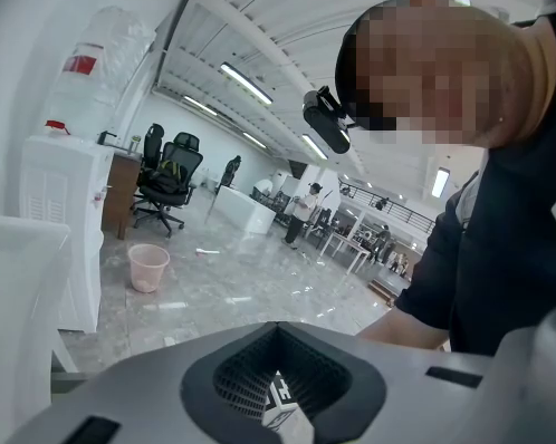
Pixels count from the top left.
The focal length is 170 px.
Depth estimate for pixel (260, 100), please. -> 3.89m.
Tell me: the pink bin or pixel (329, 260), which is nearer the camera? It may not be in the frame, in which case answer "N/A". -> The pink bin.
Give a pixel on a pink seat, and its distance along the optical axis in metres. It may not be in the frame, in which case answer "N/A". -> N/A
